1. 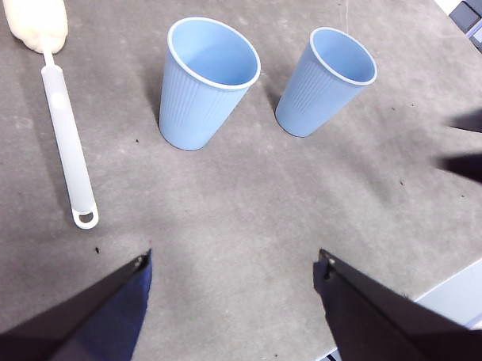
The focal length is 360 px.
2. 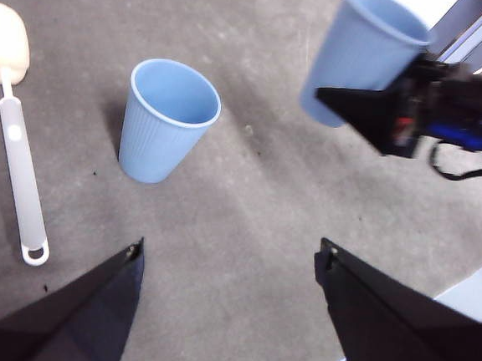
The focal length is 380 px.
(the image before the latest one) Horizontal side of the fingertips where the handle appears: left
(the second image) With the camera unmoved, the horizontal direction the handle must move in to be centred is right.
